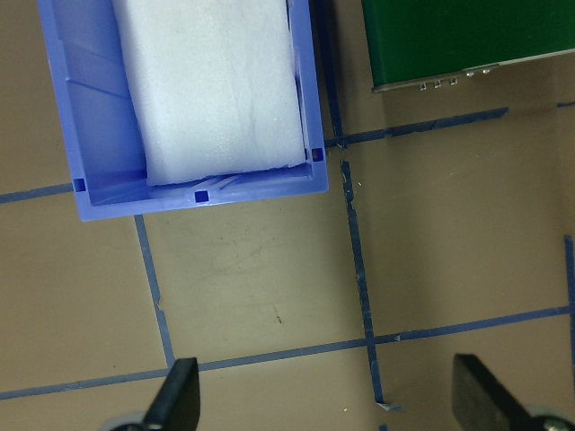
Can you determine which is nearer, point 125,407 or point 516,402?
point 516,402

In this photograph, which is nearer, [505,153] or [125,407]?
[505,153]

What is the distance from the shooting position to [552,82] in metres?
0.445

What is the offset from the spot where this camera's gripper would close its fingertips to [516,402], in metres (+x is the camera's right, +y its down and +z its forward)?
(0.049, -0.007, -0.048)

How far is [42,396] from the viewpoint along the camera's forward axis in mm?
512

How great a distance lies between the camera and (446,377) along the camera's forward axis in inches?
19.72

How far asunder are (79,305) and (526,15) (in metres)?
0.554

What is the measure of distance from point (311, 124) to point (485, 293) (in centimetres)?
31.0

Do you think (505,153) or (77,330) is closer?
(505,153)

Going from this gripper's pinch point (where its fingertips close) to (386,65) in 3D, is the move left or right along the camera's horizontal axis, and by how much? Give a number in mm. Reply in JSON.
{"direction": "right", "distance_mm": 75}

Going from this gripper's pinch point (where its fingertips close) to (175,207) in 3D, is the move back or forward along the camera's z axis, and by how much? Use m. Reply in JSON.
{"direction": "forward", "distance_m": 0.170}

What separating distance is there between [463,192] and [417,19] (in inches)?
7.62

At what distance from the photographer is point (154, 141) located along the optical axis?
429mm

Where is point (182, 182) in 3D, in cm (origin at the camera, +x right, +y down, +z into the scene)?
(-11.2, -3.6, 43.7)

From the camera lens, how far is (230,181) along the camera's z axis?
1.268ft

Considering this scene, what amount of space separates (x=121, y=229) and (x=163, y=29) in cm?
22.1

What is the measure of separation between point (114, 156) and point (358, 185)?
253 millimetres

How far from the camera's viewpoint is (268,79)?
41.9cm

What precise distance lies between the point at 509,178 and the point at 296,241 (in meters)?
0.248

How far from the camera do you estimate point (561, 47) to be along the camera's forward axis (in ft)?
1.219

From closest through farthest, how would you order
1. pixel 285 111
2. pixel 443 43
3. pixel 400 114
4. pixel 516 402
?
pixel 516 402
pixel 443 43
pixel 285 111
pixel 400 114

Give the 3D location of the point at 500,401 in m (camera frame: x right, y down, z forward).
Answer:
(0.057, 0.050, 0.113)

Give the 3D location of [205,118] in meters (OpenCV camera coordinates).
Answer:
(-0.087, -0.100, 0.426)

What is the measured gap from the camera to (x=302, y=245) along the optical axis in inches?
18.80

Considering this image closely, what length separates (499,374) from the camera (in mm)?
500

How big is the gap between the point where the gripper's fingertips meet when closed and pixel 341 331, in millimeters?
346

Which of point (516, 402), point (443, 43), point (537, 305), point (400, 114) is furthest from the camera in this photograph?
point (537, 305)
